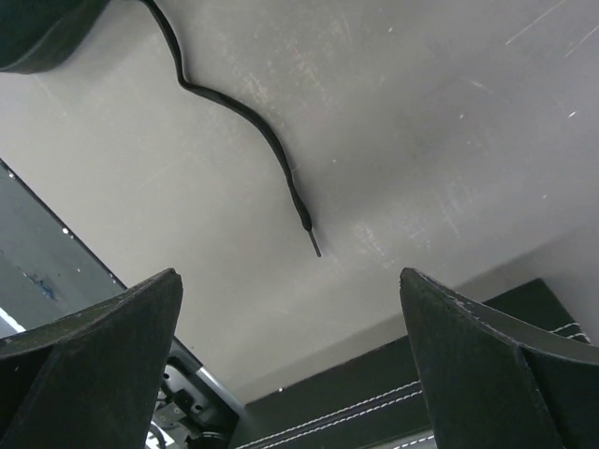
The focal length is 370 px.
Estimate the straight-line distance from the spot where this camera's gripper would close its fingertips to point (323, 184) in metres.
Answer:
0.09

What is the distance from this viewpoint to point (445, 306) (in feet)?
0.35

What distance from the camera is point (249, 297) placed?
26.9cm

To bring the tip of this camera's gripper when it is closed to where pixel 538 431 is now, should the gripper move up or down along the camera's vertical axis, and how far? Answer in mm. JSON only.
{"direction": "down", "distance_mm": 18}

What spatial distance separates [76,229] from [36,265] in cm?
5.5

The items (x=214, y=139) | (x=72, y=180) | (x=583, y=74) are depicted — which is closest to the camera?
(x=583, y=74)

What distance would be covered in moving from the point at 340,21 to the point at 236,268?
0.17m

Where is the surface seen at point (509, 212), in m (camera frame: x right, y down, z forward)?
(0.120, -0.008, 0.209)

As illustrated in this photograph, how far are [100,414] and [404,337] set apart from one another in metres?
0.21

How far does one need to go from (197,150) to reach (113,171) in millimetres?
65

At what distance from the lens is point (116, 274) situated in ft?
0.93

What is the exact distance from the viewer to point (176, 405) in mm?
318

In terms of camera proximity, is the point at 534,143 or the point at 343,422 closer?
the point at 534,143

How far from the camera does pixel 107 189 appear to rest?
0.26 meters

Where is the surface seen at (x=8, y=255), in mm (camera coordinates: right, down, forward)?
(-235, 23, 293)

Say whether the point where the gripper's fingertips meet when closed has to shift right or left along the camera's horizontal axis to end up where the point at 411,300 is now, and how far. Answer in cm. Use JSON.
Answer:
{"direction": "right", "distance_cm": 4.6}

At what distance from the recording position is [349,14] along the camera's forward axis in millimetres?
185

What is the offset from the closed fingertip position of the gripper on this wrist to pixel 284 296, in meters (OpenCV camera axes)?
(-0.007, 0.029, 0.113)

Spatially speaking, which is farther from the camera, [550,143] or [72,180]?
[72,180]

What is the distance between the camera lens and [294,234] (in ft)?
0.79

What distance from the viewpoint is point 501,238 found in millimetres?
215

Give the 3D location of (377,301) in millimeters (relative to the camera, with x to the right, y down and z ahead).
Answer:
(53, 50, 248)

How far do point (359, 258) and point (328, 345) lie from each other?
7.7cm

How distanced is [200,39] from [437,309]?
0.19 metres

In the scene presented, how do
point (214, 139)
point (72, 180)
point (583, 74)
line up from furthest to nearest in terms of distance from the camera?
point (72, 180) > point (214, 139) > point (583, 74)

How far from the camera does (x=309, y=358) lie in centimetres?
28.0

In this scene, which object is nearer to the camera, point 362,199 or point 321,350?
point 362,199
